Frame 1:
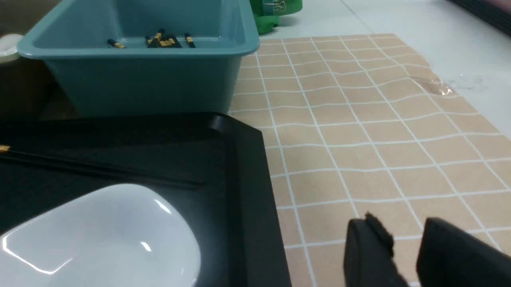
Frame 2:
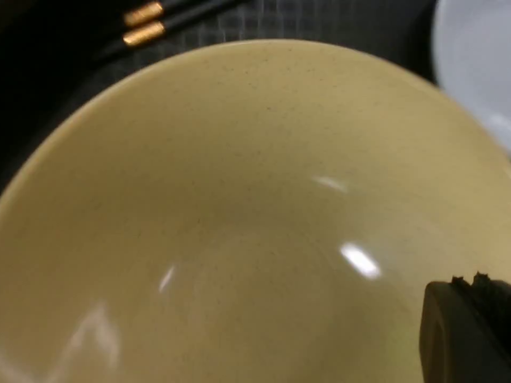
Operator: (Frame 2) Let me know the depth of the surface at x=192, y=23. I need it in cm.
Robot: Roughly 26.4 centimetres.
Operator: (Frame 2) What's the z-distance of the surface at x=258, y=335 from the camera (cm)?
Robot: Depth: 24.6 centimetres.
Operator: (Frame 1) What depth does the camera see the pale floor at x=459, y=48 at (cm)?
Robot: Around 56.5 centimetres.
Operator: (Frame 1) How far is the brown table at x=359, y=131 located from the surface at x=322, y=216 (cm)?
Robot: Approximately 13.2 centimetres.
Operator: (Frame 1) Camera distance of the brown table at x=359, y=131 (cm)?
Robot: It's about 39.6 centimetres away.
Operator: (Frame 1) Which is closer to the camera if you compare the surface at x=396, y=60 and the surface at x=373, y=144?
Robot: the surface at x=373, y=144
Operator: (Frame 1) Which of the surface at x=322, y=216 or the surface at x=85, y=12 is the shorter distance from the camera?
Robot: It's the surface at x=322, y=216.
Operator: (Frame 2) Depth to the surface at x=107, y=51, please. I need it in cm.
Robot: Maybe 25.6 centimetres.
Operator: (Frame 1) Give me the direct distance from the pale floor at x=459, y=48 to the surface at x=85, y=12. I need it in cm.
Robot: I get 54.2 centimetres.
